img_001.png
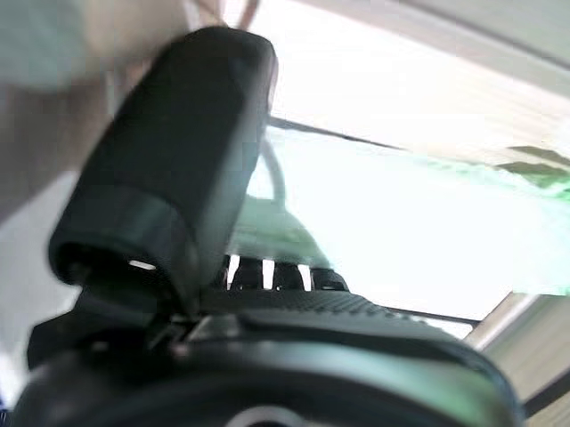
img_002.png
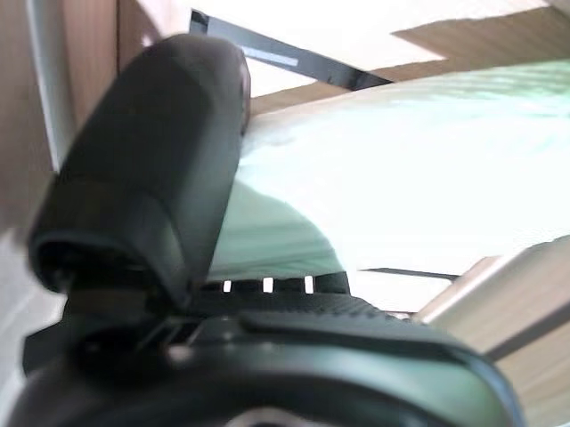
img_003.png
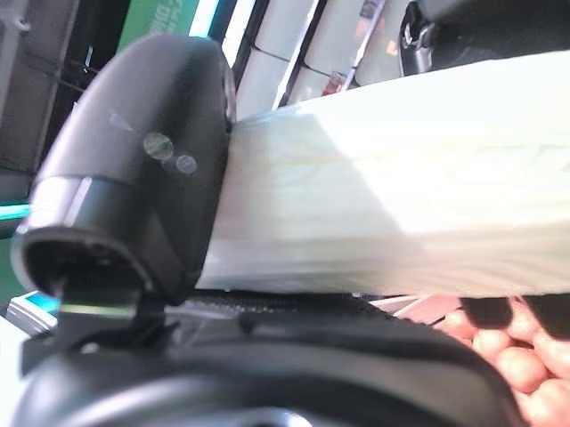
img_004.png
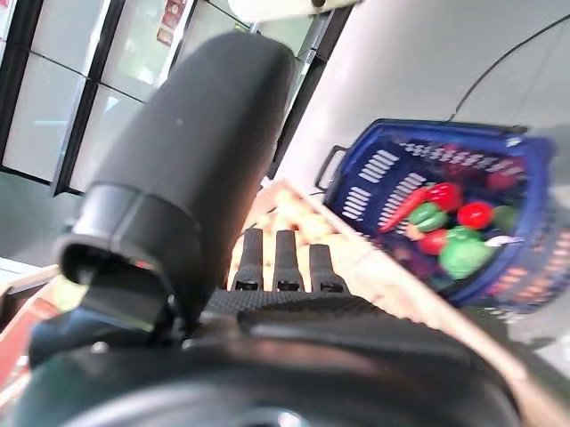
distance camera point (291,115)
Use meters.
2.007 m from the camera.
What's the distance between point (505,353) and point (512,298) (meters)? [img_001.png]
That's roughly 0.055 m.
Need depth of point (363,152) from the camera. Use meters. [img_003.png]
I'd estimate 0.077 m.
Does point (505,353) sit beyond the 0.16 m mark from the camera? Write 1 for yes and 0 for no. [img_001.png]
1
